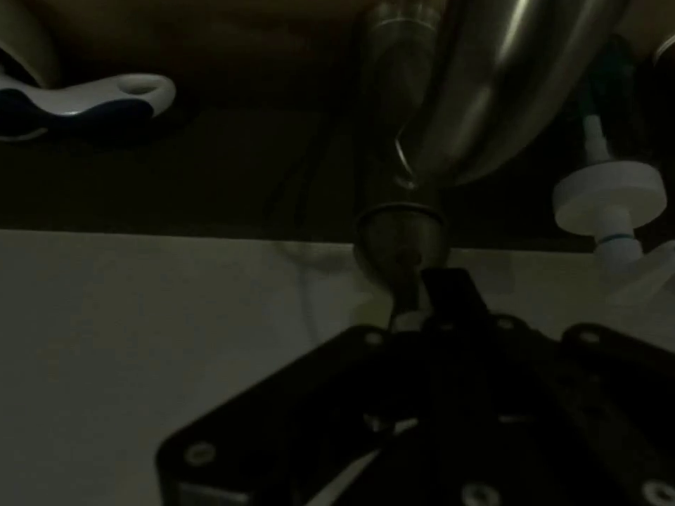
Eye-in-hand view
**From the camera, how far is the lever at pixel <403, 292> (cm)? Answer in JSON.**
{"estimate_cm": 22.8}

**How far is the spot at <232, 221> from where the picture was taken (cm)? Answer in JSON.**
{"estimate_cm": 37.7}

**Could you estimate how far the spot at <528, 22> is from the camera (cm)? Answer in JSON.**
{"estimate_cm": 9.9}

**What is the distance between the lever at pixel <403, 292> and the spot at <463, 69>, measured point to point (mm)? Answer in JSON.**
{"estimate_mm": 127}

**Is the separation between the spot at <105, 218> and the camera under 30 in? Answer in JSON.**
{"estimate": true}

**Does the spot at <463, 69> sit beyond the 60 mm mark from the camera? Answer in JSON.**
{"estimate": true}

